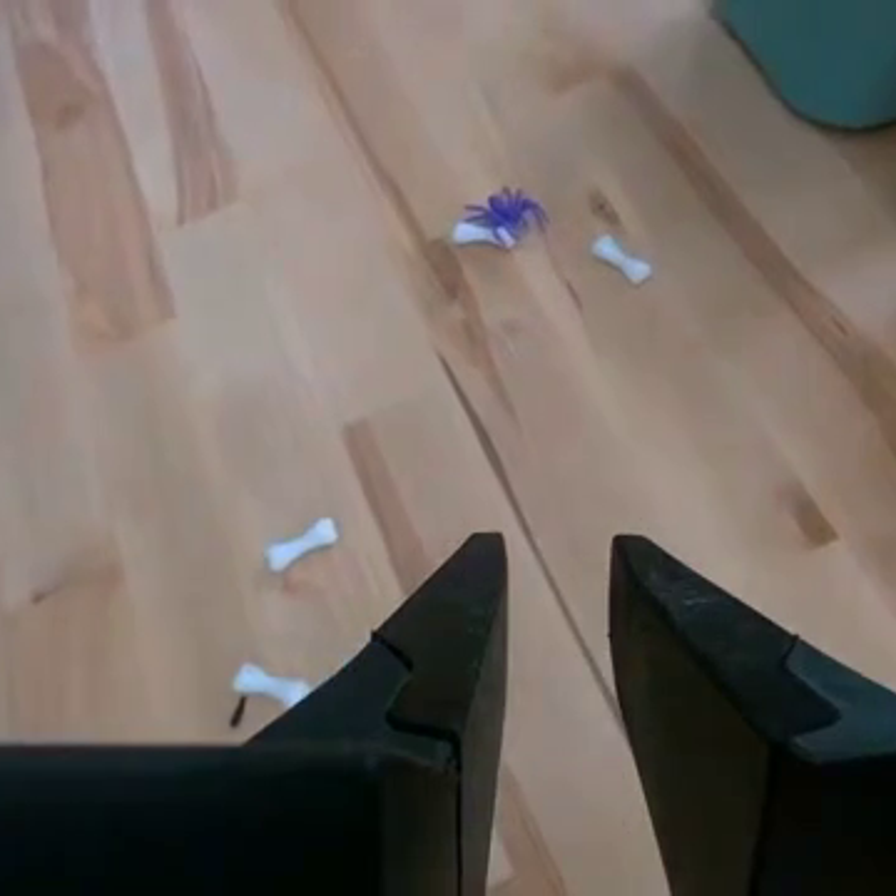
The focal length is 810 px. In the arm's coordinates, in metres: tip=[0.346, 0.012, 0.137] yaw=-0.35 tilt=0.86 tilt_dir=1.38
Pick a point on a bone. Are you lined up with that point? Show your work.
Bone: pixel (284, 551)
Going straight down, the gripper lands at: (625, 737)
Gap right in the picture ≈ -0.109 m
Gap up in the picture ≈ 0.061 m
Picture right, in the arm's axes = (cos(yaw), sin(yaw)) = (cos(-0.35), sin(-0.35)) = (0.939, -0.343)
Picture up, in the arm's axes = (-sin(yaw), cos(yaw)) = (0.343, 0.939)
Move = gap right × picture right + gap up × picture up = -0.109 × (0.939, -0.343) + 0.061 × (0.343, 0.939) = (-0.081, 0.095) m
New position = tip + move = (0.346, 0.012) + (-0.081, 0.095) = (0.265, 0.107) m
Length of the move = √((-0.081)² + 0.095²) = 0.125 m
Lined up (within 0.02 m)? 0.125 ≥ 0.02, so no
